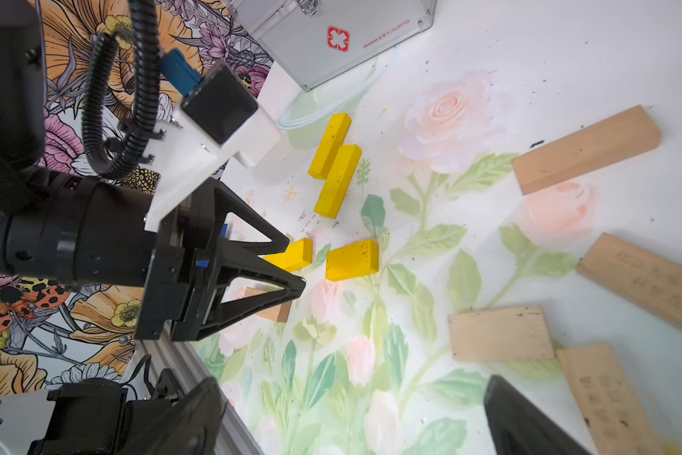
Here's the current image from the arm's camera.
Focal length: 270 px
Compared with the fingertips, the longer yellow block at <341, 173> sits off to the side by 1.6 centimetres left.
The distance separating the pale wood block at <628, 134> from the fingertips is 22.1 centimetres.
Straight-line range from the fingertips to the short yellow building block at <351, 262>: 18.4 centimetres.
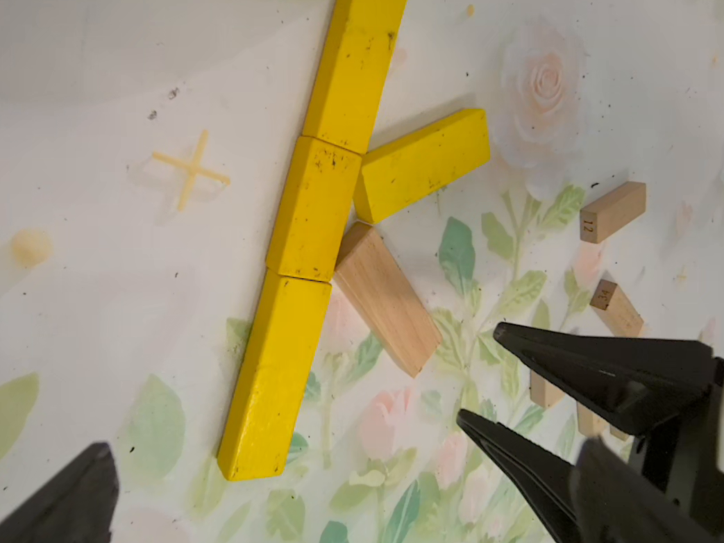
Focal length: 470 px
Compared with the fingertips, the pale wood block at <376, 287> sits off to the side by 1.4 centimetres right.
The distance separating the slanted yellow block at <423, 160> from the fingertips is 17.2 centimetres.
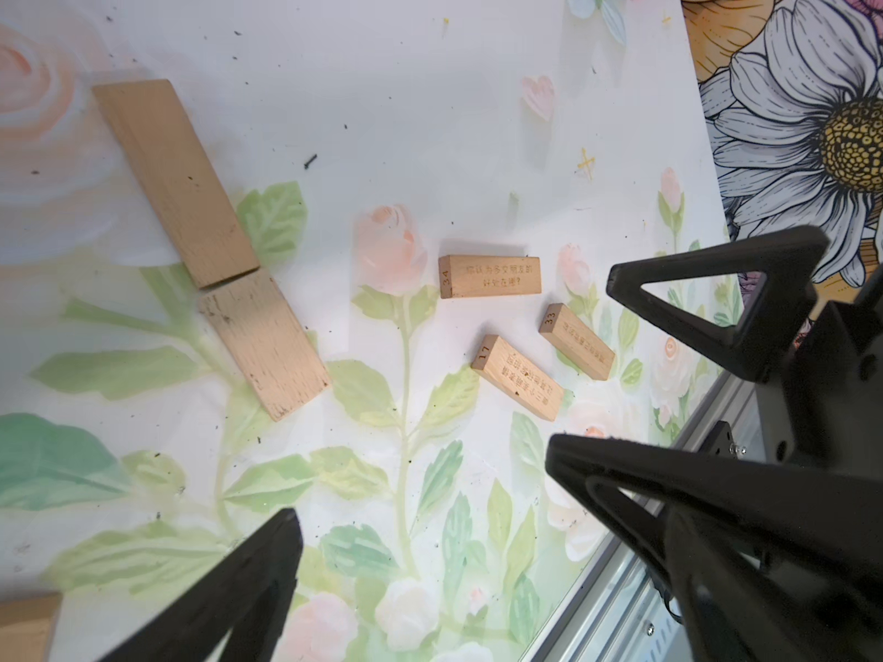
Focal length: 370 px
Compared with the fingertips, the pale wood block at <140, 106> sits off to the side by 13.4 centimetres left.
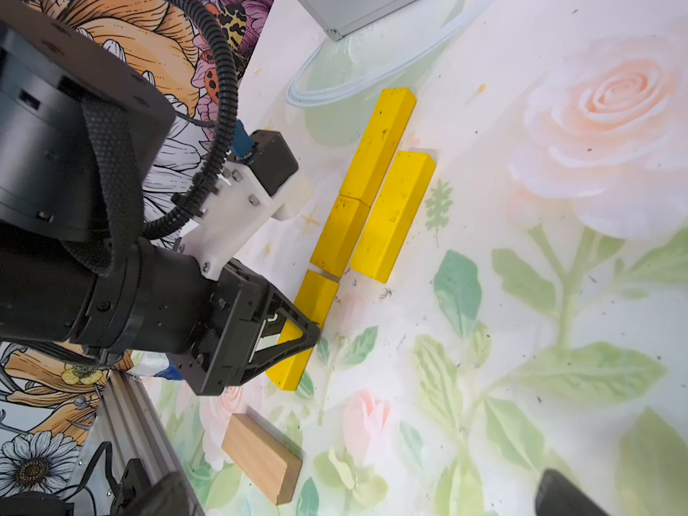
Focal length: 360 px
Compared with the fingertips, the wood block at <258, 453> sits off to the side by 8.3 centimetres left.
